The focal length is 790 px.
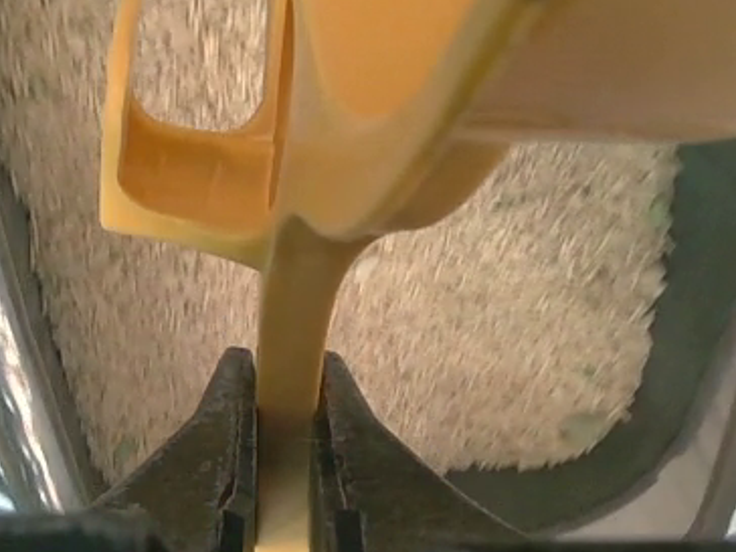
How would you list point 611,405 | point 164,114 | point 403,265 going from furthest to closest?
point 611,405 > point 403,265 > point 164,114

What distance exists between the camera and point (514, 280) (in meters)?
0.308

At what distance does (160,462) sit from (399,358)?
229mm

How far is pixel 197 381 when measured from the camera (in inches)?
12.01

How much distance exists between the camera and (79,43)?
21.6 centimetres

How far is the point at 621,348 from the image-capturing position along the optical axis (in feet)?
1.085

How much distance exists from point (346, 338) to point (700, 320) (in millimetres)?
127

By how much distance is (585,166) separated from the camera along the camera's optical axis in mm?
291

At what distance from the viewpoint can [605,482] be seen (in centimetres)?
34.6

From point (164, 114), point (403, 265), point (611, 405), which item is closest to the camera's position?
point (164, 114)

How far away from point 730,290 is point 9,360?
0.749 feet

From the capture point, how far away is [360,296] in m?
0.297

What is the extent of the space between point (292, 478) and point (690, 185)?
22.2 centimetres

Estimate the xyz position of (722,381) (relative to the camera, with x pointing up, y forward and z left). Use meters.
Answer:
(-0.035, 0.273, -0.117)

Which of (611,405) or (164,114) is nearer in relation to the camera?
(164,114)

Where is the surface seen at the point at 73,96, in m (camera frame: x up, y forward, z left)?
(0.053, 0.224, 0.086)

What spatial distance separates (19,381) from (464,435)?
19.4 cm

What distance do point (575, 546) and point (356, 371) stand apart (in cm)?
28.3

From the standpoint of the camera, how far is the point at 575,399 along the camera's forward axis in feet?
1.124

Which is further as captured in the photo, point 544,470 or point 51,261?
point 544,470

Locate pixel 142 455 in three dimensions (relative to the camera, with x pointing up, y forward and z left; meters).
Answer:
(-0.075, 0.320, 0.093)

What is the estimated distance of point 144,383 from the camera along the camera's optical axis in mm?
298

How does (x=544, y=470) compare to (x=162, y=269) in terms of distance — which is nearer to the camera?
(x=162, y=269)
